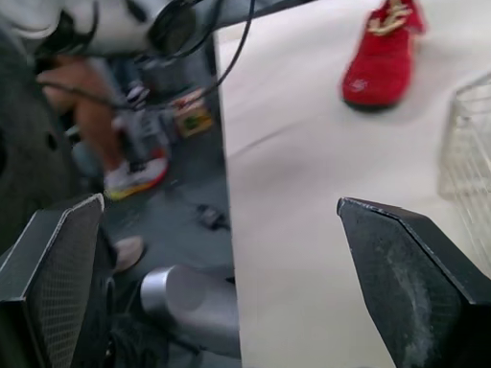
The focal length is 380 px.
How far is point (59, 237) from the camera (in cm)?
7.5
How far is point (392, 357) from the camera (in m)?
0.077
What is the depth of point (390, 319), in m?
0.079
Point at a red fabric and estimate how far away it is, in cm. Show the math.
Location: (378, 77)
Edges: (362, 41), (412, 61)
Size in pixels = √((412 − 362)² + (61 − 41)²) = 54 px
Real size ≈ 5.8 cm
Depth = focal length × real size ÷ size in pixels = 380 × 5.8 ÷ 54 = 40.8 cm
